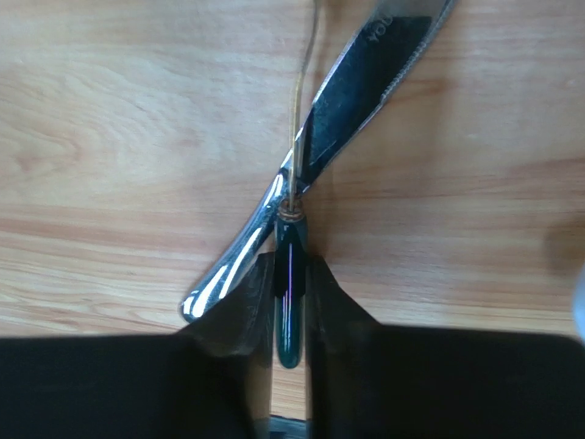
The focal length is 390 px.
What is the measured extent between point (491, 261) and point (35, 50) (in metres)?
0.17

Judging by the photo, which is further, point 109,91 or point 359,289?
point 359,289

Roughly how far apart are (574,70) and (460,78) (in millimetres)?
26

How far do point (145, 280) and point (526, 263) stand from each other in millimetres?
155

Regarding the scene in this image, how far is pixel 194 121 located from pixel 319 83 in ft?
0.14

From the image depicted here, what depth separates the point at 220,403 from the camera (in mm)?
56

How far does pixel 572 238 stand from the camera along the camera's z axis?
0.12m

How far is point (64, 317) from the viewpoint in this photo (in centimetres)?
21.6

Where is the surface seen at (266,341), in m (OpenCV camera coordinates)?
(-0.007, 0.032, 0.103)

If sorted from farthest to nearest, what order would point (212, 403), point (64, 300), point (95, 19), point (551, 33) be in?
point (64, 300) → point (95, 19) → point (551, 33) → point (212, 403)

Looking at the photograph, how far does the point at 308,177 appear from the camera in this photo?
0.13 meters

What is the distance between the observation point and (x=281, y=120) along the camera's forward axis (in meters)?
0.12

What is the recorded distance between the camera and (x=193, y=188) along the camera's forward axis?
0.14m

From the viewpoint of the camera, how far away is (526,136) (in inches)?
4.24

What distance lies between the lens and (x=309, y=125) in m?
0.12

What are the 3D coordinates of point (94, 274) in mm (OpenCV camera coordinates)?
(-95, 26, 187)

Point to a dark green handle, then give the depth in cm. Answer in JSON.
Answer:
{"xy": [289, 315], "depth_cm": 14.4}

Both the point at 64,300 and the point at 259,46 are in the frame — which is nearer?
the point at 259,46
